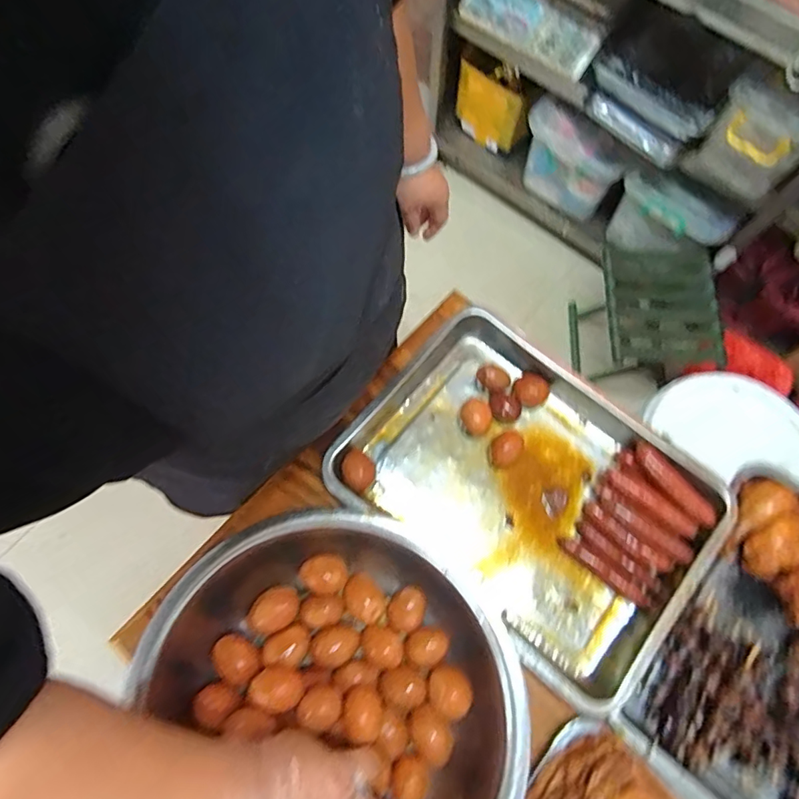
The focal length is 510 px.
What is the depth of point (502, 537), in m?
0.559
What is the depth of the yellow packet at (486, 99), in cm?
145.1
